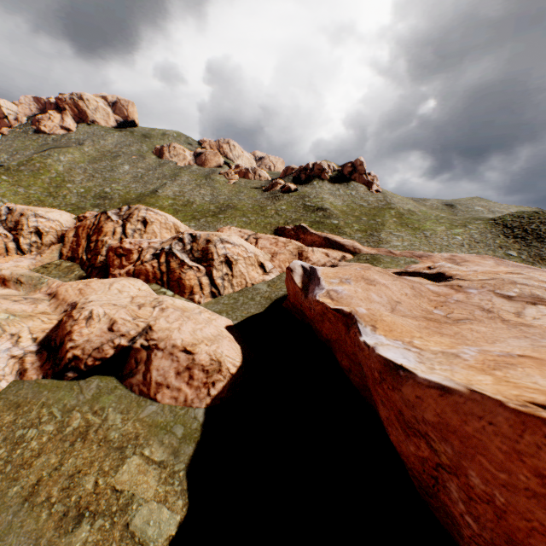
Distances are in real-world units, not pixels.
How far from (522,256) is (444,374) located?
41.3 metres

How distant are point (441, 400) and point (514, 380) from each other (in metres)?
2.40

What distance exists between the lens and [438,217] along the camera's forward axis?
56.0 meters

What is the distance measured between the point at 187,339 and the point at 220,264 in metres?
12.6

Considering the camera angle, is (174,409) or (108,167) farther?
(108,167)

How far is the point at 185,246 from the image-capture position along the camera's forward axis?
104ft

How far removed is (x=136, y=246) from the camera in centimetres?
3238

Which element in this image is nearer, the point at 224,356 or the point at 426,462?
the point at 426,462

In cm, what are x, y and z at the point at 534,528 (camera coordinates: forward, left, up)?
(677, -649, -634)

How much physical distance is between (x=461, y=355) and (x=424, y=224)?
47.6 meters

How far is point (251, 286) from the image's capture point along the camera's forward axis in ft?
106

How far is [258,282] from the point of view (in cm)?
3300

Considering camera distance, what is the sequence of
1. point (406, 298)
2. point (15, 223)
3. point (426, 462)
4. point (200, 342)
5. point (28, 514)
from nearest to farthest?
point (426, 462)
point (28, 514)
point (406, 298)
point (200, 342)
point (15, 223)

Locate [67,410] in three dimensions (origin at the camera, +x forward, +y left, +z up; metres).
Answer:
(16.67, 12.53, -8.41)

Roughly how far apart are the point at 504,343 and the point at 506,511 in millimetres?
7009

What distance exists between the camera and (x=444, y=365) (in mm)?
9734

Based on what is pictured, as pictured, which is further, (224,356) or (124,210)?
(124,210)

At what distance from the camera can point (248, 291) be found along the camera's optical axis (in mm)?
31109

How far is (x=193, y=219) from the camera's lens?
5509 cm

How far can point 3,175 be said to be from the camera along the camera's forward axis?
6191 centimetres

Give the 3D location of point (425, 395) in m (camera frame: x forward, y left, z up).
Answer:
(8.45, -4.71, -3.79)

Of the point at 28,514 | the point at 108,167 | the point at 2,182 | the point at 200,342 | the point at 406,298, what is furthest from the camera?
the point at 108,167

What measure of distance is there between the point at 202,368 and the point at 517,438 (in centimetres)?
1577
